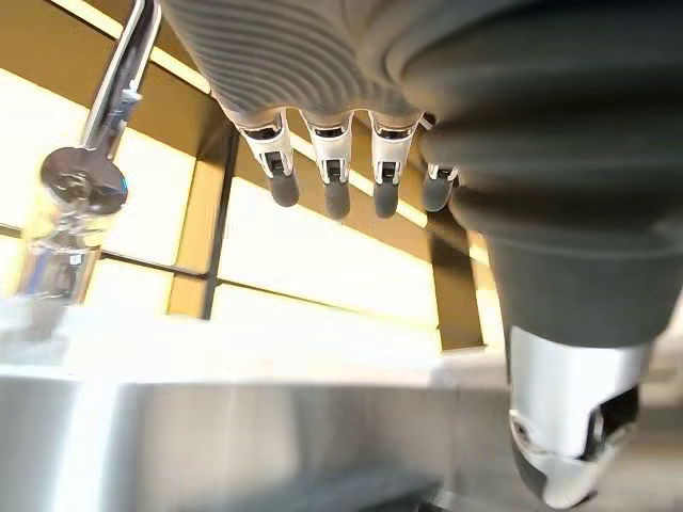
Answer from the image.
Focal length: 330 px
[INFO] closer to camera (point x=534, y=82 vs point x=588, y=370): Point x=534, y=82.
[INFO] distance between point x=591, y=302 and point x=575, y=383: 0.025 m.
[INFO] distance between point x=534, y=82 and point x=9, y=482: 0.307 m.
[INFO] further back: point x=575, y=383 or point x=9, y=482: Point x=9, y=482.
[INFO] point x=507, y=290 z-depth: 0.075 m.
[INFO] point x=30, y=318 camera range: 0.215 m.
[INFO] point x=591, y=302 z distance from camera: 0.066 m.
